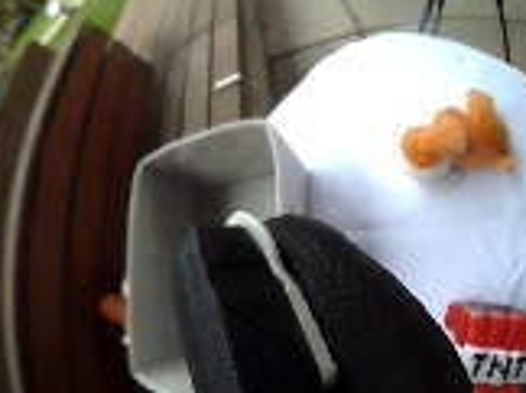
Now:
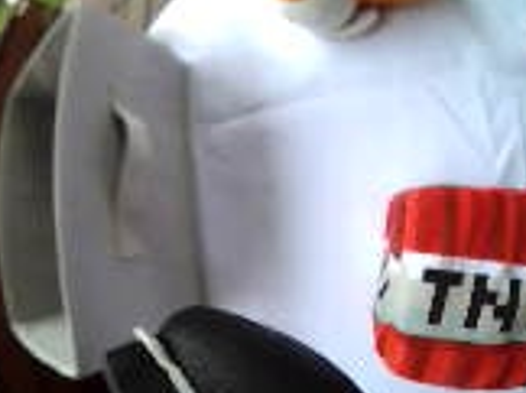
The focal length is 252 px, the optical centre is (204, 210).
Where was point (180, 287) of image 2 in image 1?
hidden
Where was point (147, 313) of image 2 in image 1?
hidden
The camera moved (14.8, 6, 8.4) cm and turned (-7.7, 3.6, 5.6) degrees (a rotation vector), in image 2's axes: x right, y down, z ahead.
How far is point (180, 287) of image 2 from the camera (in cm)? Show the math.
In image 1: hidden, so can't triangulate
Estimated depth: about 24.4 cm
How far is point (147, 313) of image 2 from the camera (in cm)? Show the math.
In image 1: hidden, so can't triangulate
Estimated depth: about 21.1 cm
